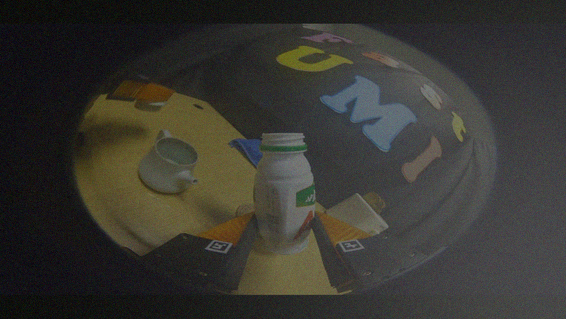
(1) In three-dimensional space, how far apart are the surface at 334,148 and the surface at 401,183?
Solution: 13 inches.
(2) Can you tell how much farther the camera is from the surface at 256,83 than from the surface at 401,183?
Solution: 6 inches.
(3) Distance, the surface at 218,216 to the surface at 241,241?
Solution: 4 inches.
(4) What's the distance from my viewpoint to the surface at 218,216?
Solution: 7 inches.
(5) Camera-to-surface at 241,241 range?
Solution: 3 inches.
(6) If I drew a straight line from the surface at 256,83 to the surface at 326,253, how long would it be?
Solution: 29 inches.
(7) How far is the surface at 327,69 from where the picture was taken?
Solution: 17 inches.
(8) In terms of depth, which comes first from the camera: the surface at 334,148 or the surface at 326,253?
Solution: The surface at 326,253.
